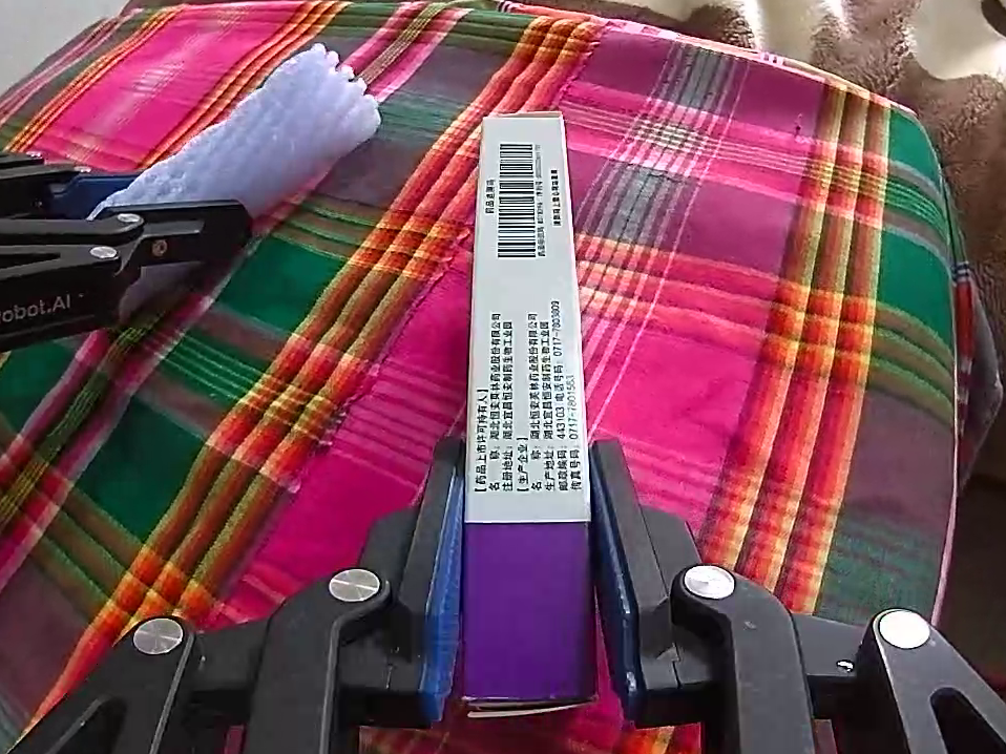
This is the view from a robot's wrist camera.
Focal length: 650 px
check: width of the long white-and-purple cream box < 30 mm?
=> yes
Which sits closer to the camera, the long white-and-purple cream box or the plaid blanket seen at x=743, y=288, in this frame?
=> long white-and-purple cream box
need distance the long white-and-purple cream box seen at x=528, y=319 to the plaid blanket
Give it in millimetres. Leave out the unit.
=> 89
